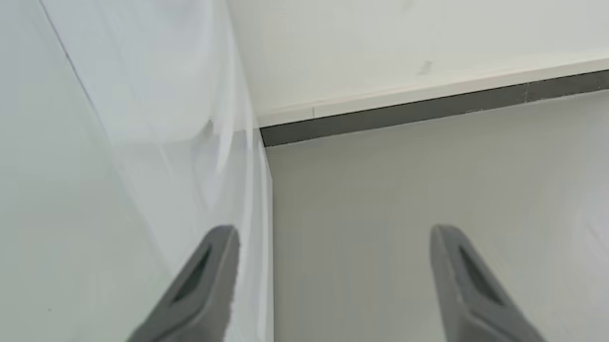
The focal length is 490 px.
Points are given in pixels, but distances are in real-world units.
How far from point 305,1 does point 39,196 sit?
658 mm

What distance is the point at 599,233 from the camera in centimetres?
64.2

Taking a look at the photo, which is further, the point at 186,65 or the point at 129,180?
the point at 186,65

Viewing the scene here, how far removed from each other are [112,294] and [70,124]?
0.396 ft

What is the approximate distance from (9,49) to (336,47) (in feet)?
2.31

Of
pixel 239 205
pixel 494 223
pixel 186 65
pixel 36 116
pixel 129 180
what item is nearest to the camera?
pixel 36 116

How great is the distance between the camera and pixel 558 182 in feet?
2.43

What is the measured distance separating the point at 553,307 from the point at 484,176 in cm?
27.3

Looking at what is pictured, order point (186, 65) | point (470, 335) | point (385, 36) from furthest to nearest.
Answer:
1. point (385, 36)
2. point (186, 65)
3. point (470, 335)

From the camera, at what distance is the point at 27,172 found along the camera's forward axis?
0.808ft

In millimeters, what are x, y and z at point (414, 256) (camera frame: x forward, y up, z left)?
(677, -121, -157)

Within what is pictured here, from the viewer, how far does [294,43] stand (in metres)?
0.87

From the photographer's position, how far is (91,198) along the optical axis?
0.26 m

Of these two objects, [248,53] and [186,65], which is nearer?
[186,65]

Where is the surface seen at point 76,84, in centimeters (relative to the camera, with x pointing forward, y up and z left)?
(22.3, 3.8, 10.1)

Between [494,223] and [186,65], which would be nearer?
[186,65]

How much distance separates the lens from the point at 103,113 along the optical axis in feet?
0.79

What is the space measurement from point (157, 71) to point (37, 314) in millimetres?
176

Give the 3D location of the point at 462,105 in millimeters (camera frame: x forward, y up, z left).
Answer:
(932, 127, -303)

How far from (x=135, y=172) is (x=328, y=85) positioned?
2.234 feet

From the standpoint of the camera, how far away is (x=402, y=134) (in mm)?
929

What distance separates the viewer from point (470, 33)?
85.4 centimetres

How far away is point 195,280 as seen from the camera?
0.10m
